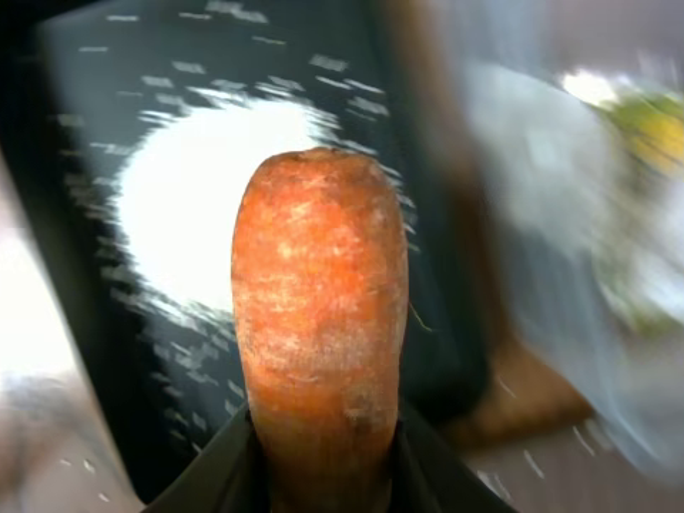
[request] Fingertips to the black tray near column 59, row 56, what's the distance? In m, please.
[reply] Approximately 0.241 meters.
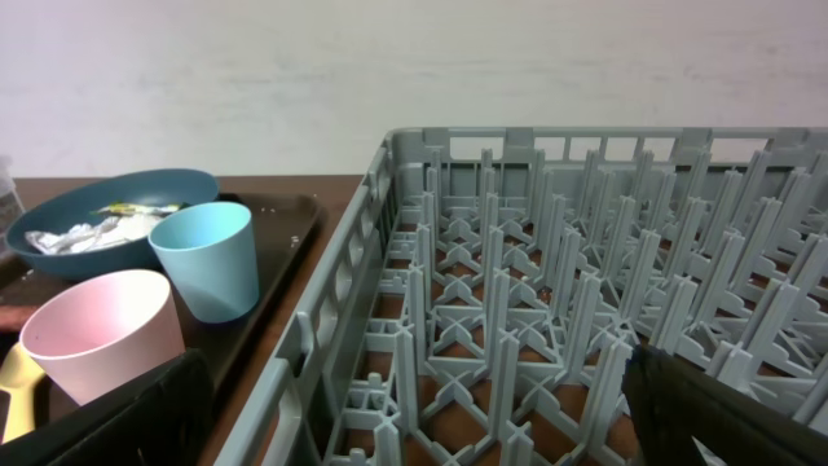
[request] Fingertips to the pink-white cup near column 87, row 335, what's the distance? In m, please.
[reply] Approximately 0.272 meters.
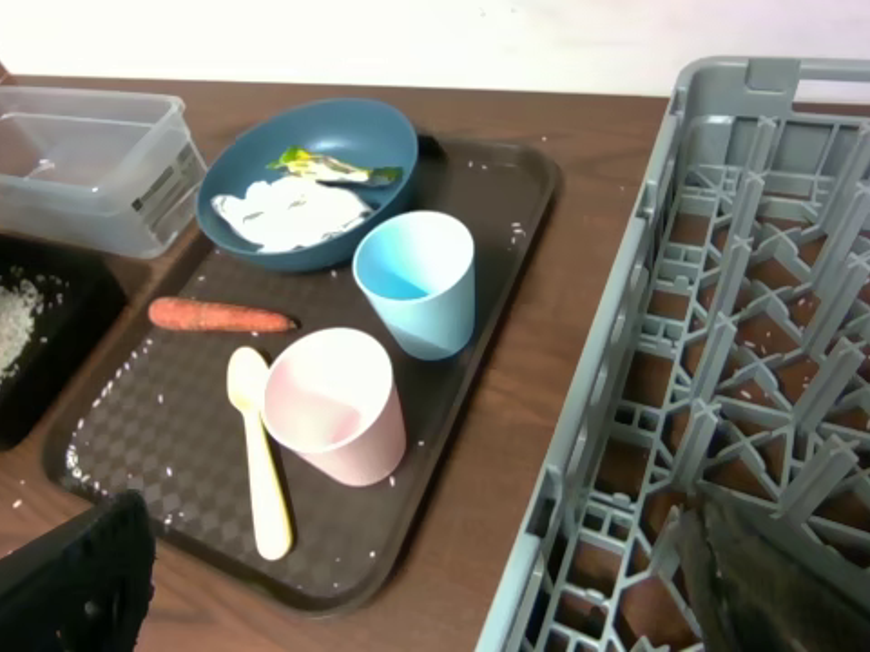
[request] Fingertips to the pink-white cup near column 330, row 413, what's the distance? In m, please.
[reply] Approximately 0.279 meters.
